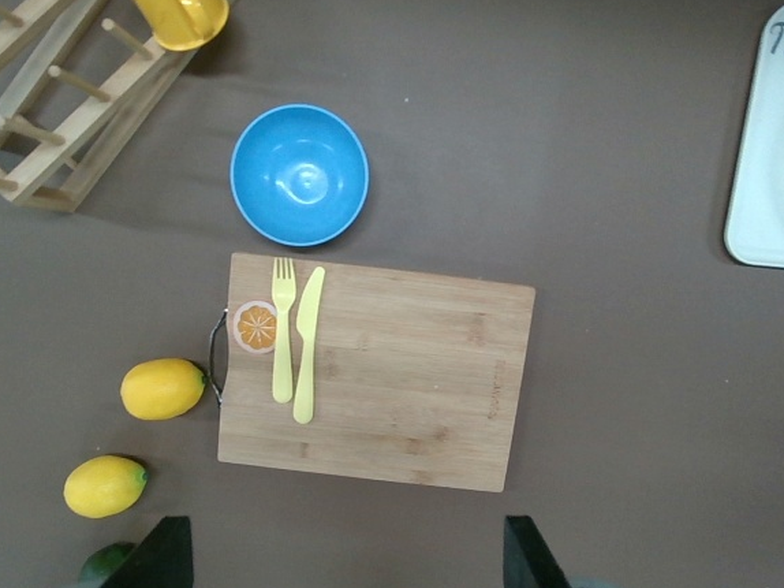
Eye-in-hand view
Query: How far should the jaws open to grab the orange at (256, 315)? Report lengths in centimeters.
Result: I'd say 4.6 cm.
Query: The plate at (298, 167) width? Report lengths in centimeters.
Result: Around 13.5 cm across.
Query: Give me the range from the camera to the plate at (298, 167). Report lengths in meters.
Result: 0.552 m, roughly.
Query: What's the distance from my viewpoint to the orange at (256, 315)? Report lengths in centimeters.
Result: 57.1 cm from the camera.
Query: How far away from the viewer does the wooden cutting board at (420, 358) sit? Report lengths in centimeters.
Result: Maybe 58.3 cm.
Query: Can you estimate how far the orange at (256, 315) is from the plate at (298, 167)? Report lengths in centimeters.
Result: I'd say 16.2 cm.
